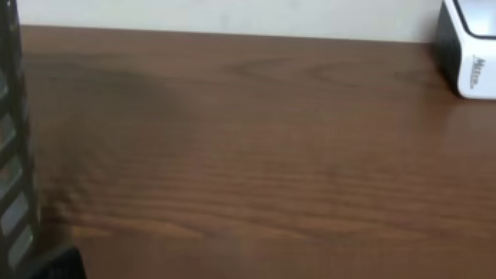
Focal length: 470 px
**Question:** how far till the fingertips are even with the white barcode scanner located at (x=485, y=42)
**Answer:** Something like 38.8 centimetres.

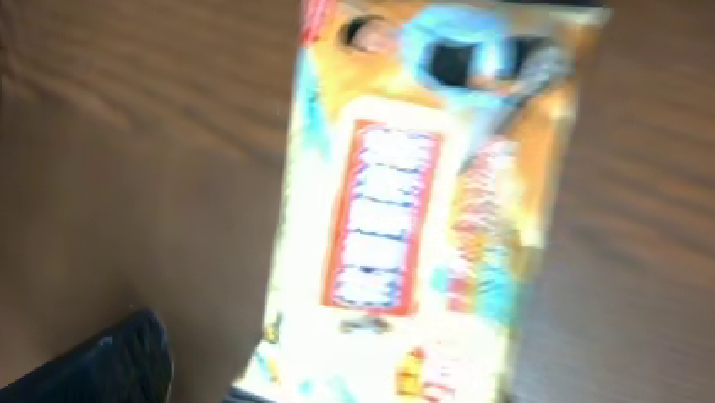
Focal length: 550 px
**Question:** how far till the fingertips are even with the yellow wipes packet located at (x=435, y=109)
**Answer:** Something like 13.5 centimetres.

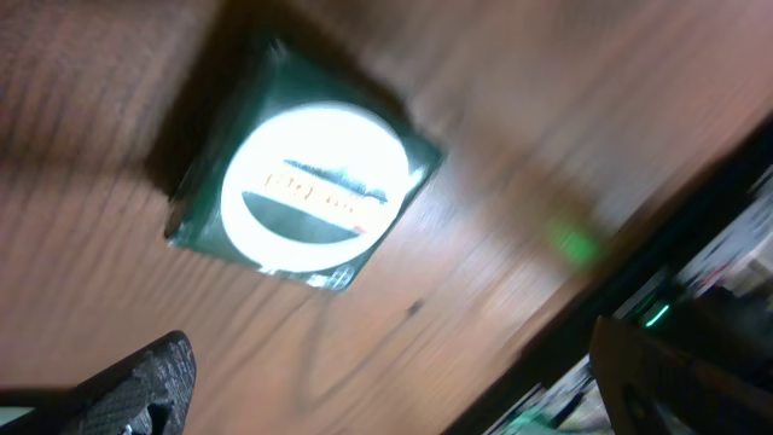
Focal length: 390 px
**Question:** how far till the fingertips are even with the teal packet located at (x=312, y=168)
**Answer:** Something like 3.4 centimetres.

